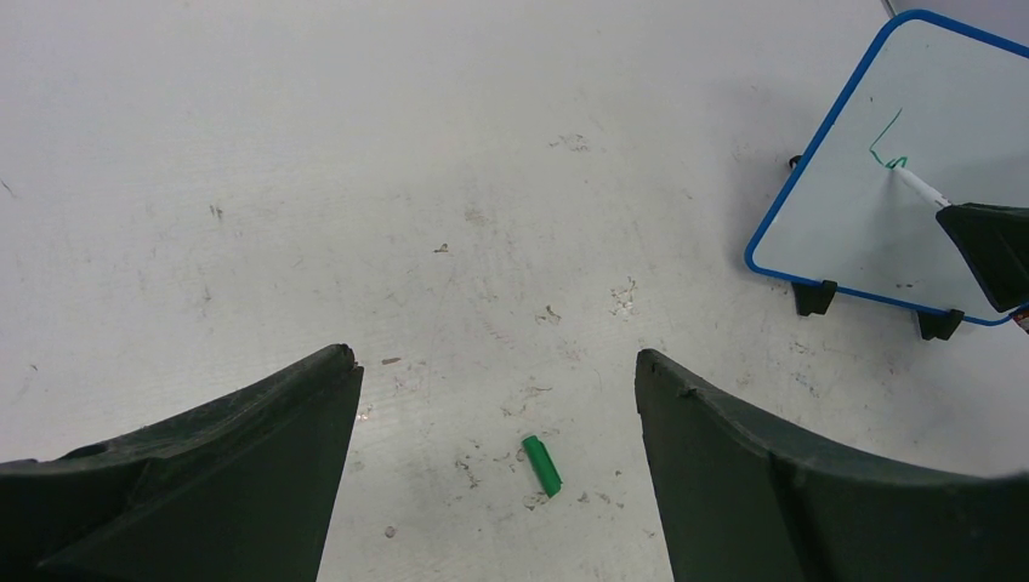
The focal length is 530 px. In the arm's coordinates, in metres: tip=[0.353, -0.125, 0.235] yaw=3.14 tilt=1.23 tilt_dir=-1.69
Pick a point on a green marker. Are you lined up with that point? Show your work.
Green marker: pixel (534, 448)
Going straight down, the gripper lands at: (402, 424)
Error right in the image ≈ 0.090 m
Error up in the image ≈ -0.013 m
Image right, in the arm's axes = (cos(yaw), sin(yaw)) = (cos(3.14), sin(3.14)) = (-1.000, 0.002)
Image up, in the arm's axes = (-sin(yaw), cos(yaw)) = (-0.002, -1.000)
Move = error right · image right + error up · image up = 0.090 · (-1.000, 0.002) + (-0.013) · (-0.002, -1.000) = (-0.090, 0.013) m
Goal = tip + move = (0.353, -0.125) + (-0.090, 0.013) = (0.263, -0.112) m
Distance to move = √((-0.090)² + 0.013²) = 0.091 m
Lined up (within 0.02 m)? 0.091 ≥ 0.02, so no
